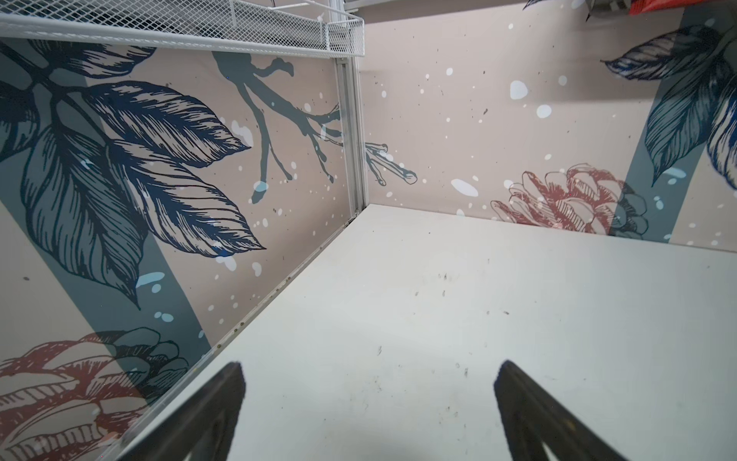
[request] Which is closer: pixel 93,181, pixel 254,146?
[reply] The closer one is pixel 93,181.
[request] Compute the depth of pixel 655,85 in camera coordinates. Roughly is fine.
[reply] That's 42 centimetres.
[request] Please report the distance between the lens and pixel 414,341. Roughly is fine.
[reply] I'd say 32 centimetres.
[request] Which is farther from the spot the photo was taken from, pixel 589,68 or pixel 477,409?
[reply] It would be pixel 589,68.
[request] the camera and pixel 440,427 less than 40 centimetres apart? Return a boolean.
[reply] true
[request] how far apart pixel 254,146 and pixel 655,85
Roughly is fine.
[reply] Around 65 centimetres, point to point.
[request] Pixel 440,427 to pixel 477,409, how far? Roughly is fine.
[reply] About 4 centimetres, straight-line.
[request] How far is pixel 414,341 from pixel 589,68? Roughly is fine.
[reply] Approximately 52 centimetres.
